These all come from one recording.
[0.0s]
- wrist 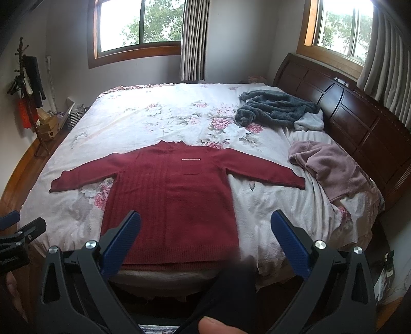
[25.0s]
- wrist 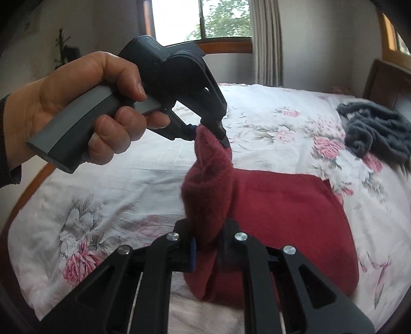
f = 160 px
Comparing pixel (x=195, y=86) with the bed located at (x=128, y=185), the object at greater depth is the bed located at (x=128, y=185).
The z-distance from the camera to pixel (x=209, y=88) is 14.1 cm.
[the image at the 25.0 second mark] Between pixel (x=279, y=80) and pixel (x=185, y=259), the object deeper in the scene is pixel (x=279, y=80).
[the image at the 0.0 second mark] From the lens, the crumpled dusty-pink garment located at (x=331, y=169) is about 60.1 cm away.
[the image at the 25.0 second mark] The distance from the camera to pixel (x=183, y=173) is 42.5 cm.
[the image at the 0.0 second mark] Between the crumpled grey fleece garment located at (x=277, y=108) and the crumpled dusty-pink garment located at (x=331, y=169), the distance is 58.6 cm.
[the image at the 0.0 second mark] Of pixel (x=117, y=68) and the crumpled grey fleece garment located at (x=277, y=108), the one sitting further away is pixel (x=117, y=68).
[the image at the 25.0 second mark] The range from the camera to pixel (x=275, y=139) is 52.4 cm.
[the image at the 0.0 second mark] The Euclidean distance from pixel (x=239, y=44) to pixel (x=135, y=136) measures 188.0 cm.
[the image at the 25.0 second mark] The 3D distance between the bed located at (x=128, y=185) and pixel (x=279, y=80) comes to 165.1 cm.
